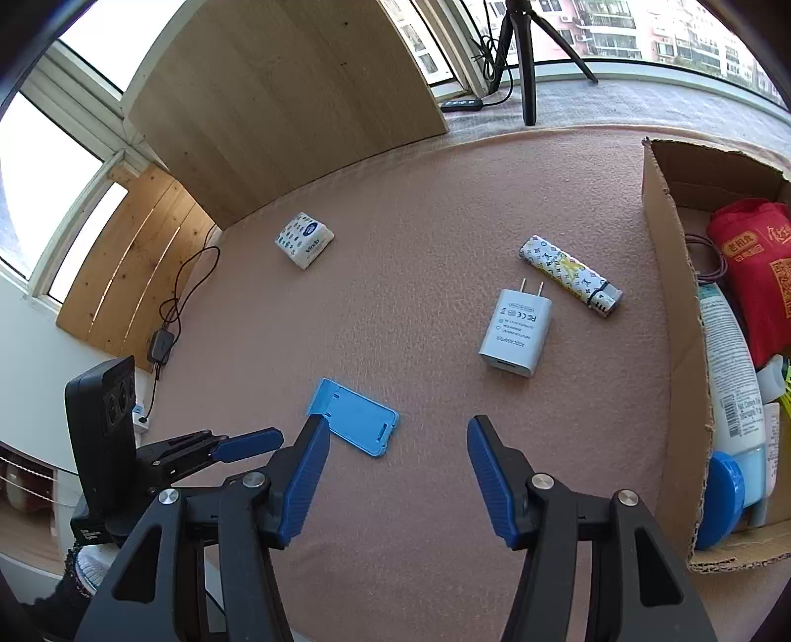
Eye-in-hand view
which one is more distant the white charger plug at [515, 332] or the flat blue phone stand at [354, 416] flat blue phone stand
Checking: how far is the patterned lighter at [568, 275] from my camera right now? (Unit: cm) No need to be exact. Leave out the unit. 18
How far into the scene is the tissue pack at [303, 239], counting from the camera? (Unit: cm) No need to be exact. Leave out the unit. 32
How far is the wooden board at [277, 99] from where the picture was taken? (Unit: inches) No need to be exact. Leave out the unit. 13
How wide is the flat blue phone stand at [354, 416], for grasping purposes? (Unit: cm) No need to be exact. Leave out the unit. 4
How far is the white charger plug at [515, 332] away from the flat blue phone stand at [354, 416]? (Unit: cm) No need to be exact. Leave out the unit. 13
